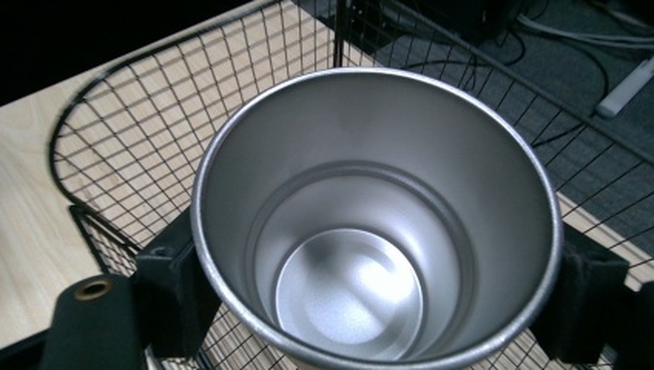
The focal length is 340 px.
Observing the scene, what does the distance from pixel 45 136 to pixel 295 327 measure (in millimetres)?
368

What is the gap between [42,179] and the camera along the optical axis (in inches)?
12.12

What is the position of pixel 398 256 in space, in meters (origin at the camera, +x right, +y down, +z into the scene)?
(0.026, 0.025, 0.119)

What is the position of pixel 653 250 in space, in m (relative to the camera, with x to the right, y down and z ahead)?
(0.996, 0.196, 1.013)

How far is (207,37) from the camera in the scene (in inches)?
16.54

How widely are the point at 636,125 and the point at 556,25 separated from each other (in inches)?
25.69

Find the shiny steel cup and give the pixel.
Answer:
[370, 232]

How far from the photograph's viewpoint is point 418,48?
50.49 inches

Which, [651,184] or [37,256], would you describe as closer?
[37,256]

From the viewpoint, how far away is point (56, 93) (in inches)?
14.33

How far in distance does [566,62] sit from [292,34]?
1536mm

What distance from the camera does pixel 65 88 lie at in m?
0.37

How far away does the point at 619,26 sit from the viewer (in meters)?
1.60

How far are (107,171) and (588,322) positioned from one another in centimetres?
36.1

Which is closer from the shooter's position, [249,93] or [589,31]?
[249,93]

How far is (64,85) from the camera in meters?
0.37

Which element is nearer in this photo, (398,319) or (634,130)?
(398,319)

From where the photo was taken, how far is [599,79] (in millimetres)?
1397
